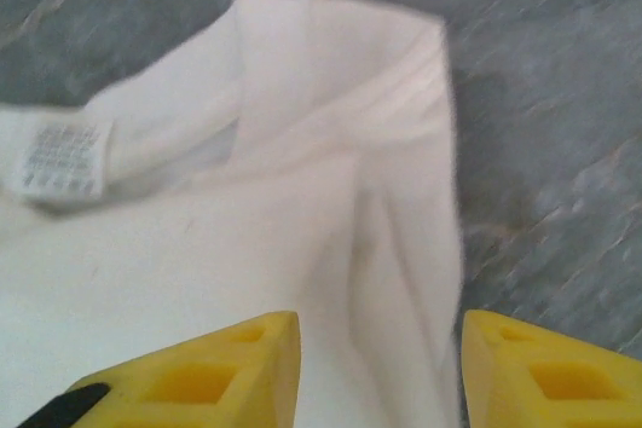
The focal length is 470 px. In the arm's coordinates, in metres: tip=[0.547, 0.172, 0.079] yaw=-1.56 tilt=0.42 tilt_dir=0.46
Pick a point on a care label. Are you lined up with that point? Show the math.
Care label: at (58, 169)
Where the gripper would land: (405, 274)
Error right in the image ≈ -0.112 m
Error up in the image ≈ 0.025 m
Image right, in the arm's axes = (cos(yaw), sin(yaw)) = (cos(-1.56), sin(-1.56)) = (0.011, -1.000)
Image up, in the arm's axes = (-sin(yaw), cos(yaw)) = (1.000, 0.011)
Move = error right × image right + error up × image up = -0.112 × (0.011, -1.000) + 0.025 × (1.000, 0.011) = (0.024, 0.112) m
New position = tip + move = (0.547, 0.172) + (0.024, 0.112) = (0.571, 0.284) m
Length of the move = √(0.024² + 0.112²) = 0.115 m
Lined up (within 0.02 m)? 0.115 ≥ 0.02, so no
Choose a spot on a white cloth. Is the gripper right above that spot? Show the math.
White cloth: at (279, 155)
Where the gripper would land: (405, 274)
Error right in the image ≈ -0.036 m
Error up in the image ≈ 0.031 m
Image right, in the arm's axes = (cos(yaw), sin(yaw)) = (cos(-1.56), sin(-1.56)) = (0.011, -1.000)
Image up, in the arm's axes = (-sin(yaw), cos(yaw)) = (1.000, 0.011)
Move = error right × image right + error up × image up = -0.036 × (0.011, -1.000) + 0.031 × (1.000, 0.011) = (0.031, 0.036) m
New position = tip + move = (0.547, 0.172) + (0.031, 0.036) = (0.578, 0.208) m
Length of the move = √(0.031² + 0.036²) = 0.048 m
Lined up (within 0.02 m)? 0.048 ≥ 0.02, so no
